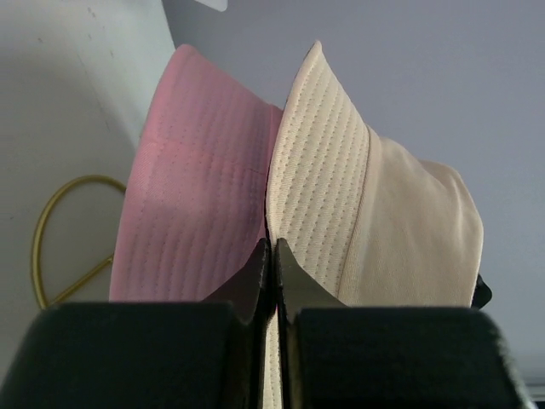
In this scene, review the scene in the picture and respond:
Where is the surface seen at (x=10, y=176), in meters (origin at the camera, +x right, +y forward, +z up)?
(-0.164, 0.204, 0.019)

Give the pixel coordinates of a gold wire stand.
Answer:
(39, 229)

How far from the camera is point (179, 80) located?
165mm

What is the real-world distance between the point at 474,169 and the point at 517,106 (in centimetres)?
11.3

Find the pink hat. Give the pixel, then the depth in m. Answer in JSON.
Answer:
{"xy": [196, 204], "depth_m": 0.154}

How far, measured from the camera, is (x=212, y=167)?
160mm

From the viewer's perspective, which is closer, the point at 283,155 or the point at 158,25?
the point at 283,155

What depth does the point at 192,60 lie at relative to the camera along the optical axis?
17.5 cm

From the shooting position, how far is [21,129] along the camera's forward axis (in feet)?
0.708

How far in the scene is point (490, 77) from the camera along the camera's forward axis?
506mm

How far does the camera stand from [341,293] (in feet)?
0.533

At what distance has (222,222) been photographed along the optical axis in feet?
0.515

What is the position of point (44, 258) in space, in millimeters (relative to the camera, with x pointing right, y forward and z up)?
(-153, 219, -34)

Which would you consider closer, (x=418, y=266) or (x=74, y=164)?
(x=418, y=266)

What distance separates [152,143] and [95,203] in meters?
0.158

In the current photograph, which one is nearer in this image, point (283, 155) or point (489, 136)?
point (283, 155)

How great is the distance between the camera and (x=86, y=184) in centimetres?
26.7

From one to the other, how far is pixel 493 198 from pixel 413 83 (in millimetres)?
246

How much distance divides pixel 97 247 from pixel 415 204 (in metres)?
0.240
